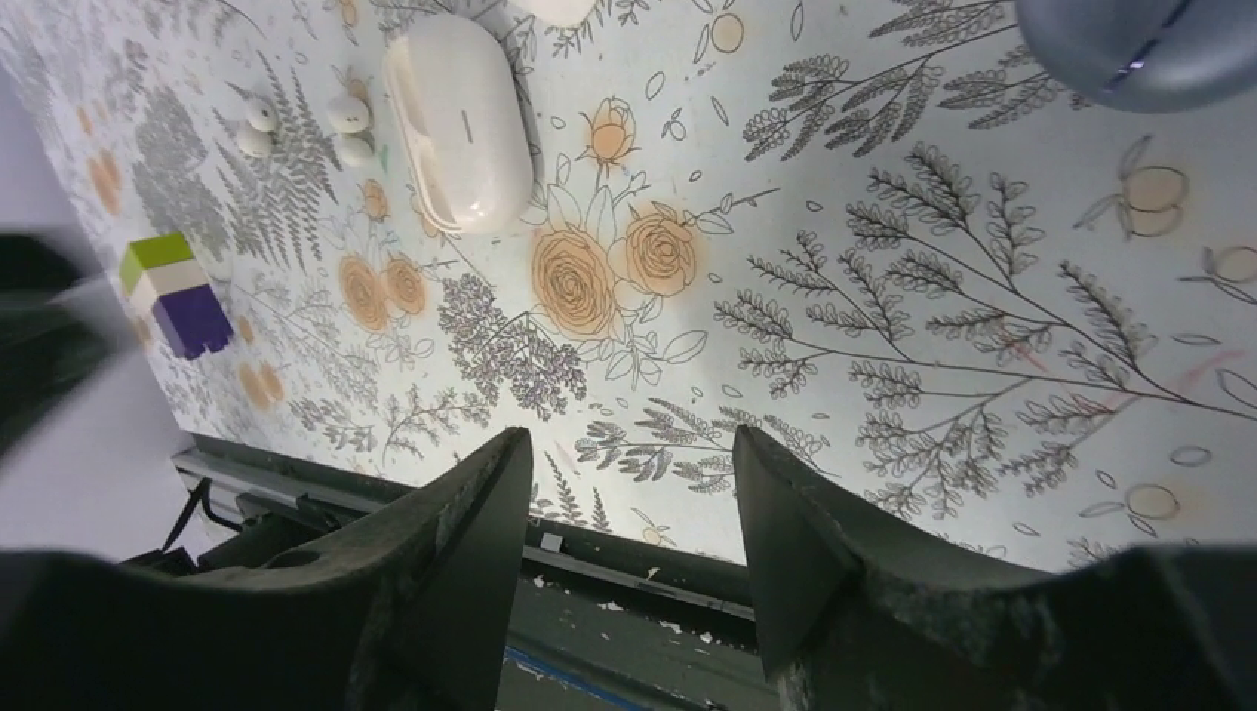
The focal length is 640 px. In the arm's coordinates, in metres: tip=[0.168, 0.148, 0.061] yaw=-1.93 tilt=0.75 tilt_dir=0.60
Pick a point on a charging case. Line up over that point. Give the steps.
Charging case: at (446, 70)
Where the gripper would land: (753, 350)
Error right in the picture ≈ -0.103 m
Error up in the picture ≈ 0.075 m
Picture right, in the arm's axes = (cos(yaw), sin(yaw)) = (cos(-1.93), sin(-1.93)) = (-0.352, -0.936)
Picture up, in the arm's axes = (-sin(yaw), cos(yaw)) = (0.936, -0.352)
Move = error right × picture right + error up × picture up = -0.103 × (-0.352, -0.936) + 0.075 × (0.936, -0.352) = (0.106, 0.070) m
Goal = tip + move = (0.168, 0.148) + (0.106, 0.070) = (0.274, 0.218) m
Distance to move = √(0.106² + 0.070²) = 0.127 m
Already lined up (within 0.02 m)? 0.127 ≥ 0.02, so no
